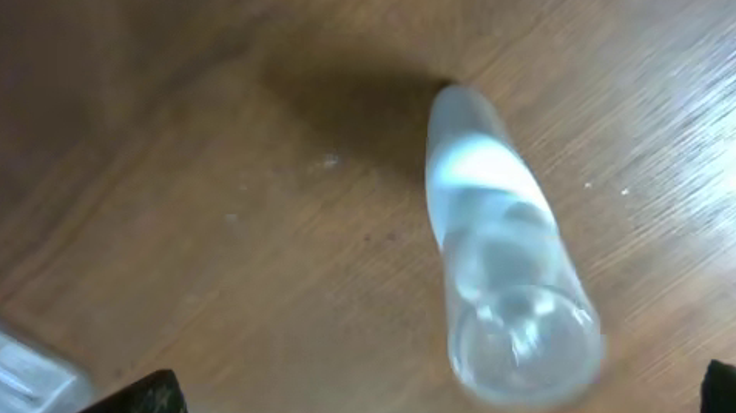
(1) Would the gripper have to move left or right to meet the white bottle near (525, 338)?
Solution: Right.
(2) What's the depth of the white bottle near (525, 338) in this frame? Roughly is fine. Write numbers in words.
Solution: Ten centimetres.
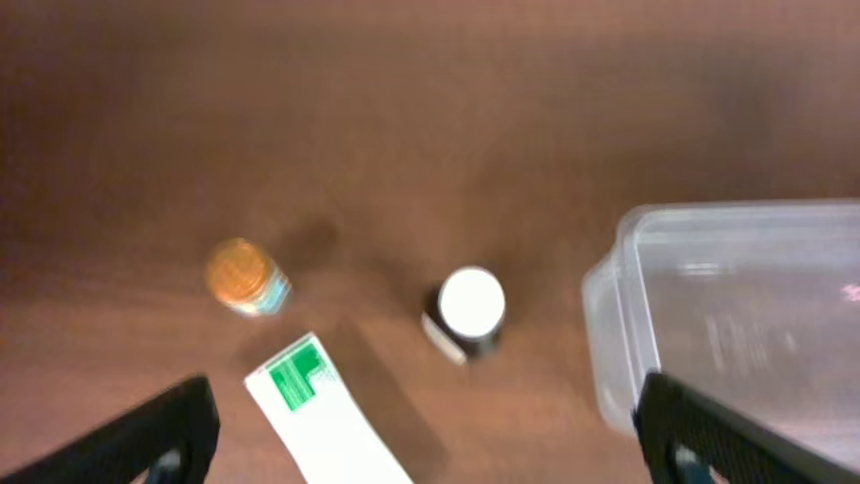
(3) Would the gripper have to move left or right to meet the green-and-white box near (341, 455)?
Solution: Left.
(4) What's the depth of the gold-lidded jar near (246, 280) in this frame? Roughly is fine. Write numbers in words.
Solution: Twenty-seven centimetres.
